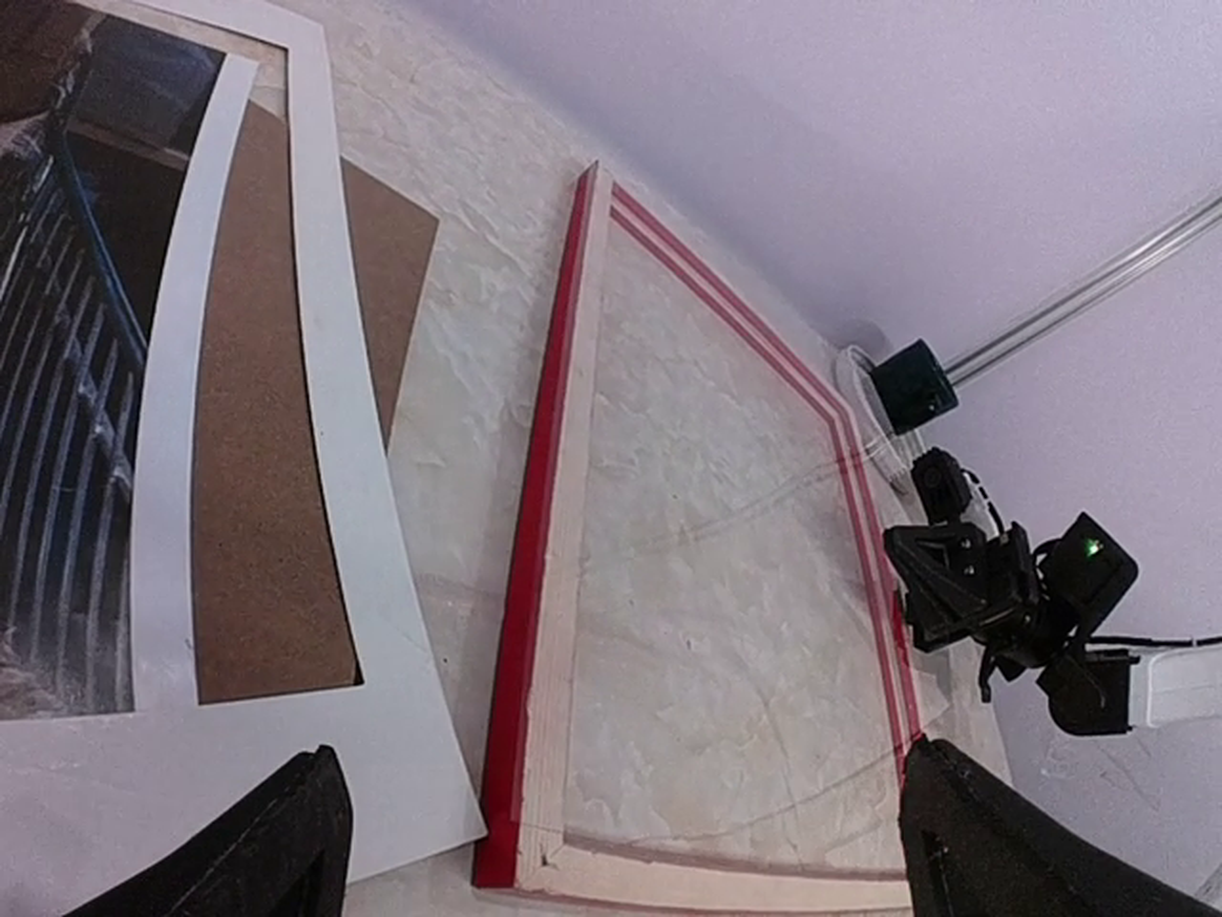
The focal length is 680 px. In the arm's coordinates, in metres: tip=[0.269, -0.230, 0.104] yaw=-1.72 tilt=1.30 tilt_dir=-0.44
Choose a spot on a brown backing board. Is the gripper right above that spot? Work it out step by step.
Brown backing board: at (273, 635)
Where the gripper would land: (355, 836)
Error right in the picture ≈ -0.032 m
Error up in the picture ≈ 0.046 m
Picture right, in the arm's axes = (cos(yaw), sin(yaw)) = (cos(-1.72), sin(-1.72)) = (-0.149, -0.989)
Picture up, in the arm's axes = (-sin(yaw), cos(yaw)) = (0.989, -0.149)
Move = error right * picture right + error up * picture up = -0.032 * (-0.149, -0.989) + 0.046 * (0.989, -0.149) = (0.050, 0.025) m
Goal = tip + move = (0.269, -0.230) + (0.050, 0.025) = (0.319, -0.205) m
Length of the move = sqrt(0.050^2 + 0.025^2) = 0.056 m
Lined up (within 0.02 m)? 0.056 >= 0.02, so no
